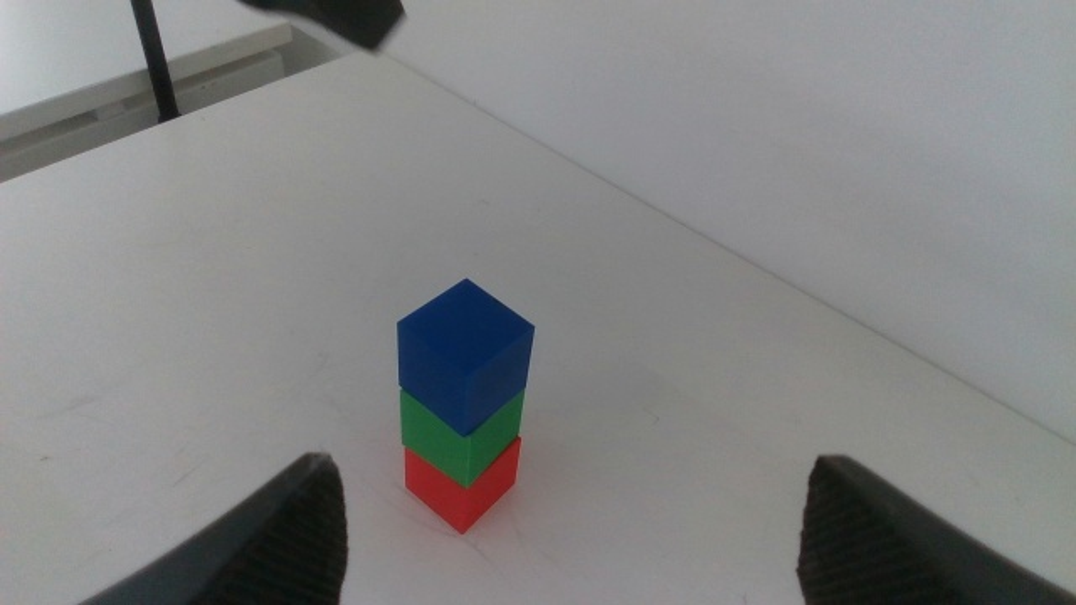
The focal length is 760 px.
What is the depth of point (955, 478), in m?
0.55
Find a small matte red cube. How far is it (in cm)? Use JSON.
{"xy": [461, 503], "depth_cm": 45.4}
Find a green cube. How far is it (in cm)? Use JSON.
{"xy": [461, 454], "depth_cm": 41.7}
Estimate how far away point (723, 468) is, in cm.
53.0
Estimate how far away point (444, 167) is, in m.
0.73
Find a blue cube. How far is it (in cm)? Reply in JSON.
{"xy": [464, 336], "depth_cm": 37.9}
